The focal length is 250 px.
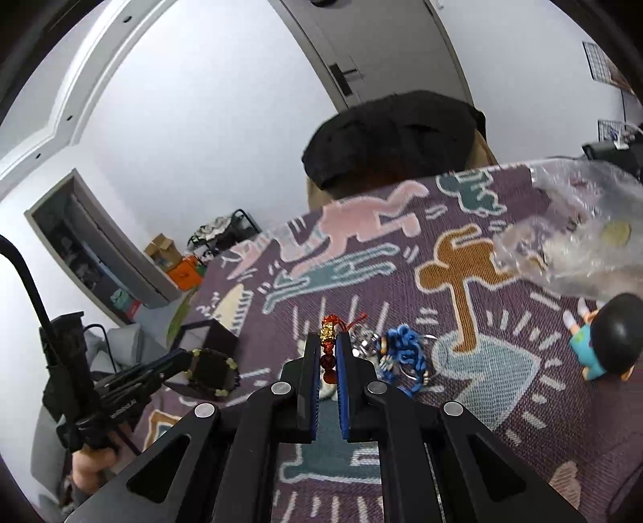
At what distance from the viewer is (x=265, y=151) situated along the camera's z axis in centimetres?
155.2

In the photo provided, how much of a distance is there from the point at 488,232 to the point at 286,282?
0.333m

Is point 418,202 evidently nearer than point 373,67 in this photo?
Yes

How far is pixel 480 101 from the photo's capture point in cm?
97.9

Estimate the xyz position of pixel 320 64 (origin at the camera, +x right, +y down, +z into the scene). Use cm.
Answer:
(-3.2, -127.3, 108.3)

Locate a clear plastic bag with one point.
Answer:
(571, 237)

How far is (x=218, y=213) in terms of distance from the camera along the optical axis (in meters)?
1.955

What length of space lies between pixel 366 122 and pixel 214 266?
0.542 metres

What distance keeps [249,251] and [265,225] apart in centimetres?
155.2

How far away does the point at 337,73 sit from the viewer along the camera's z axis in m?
1.119

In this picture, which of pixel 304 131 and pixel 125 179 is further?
pixel 125 179

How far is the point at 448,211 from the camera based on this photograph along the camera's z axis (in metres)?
0.349

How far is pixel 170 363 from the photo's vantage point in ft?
0.641

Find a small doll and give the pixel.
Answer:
(603, 338)

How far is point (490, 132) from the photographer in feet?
3.519

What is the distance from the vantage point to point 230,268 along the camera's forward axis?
0.566 metres

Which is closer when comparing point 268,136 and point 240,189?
point 268,136

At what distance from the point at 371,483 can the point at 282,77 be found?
1777mm

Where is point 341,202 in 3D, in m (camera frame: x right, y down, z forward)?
(0.030, -0.140, 0.450)
